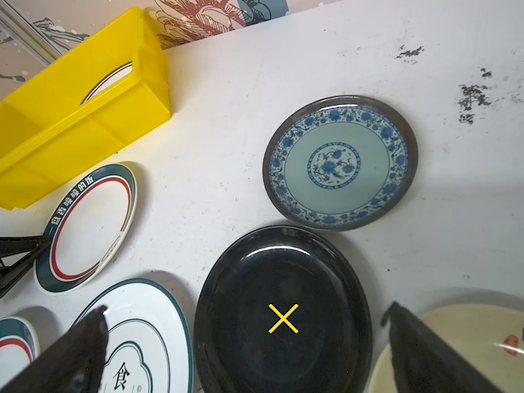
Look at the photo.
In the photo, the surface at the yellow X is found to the right of the gripper.
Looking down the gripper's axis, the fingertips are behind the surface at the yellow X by 10 cm.
